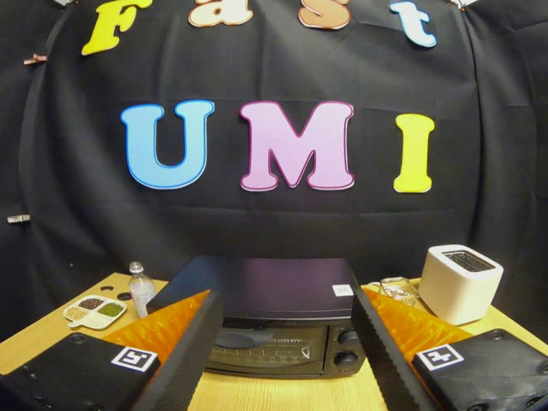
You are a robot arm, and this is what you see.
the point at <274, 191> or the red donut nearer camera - not visible
estimated depth of the white pop-up toaster - 43 cm
greater camera distance (the point at <148, 321>, the point at <119, 177>) - the point at <119, 177>
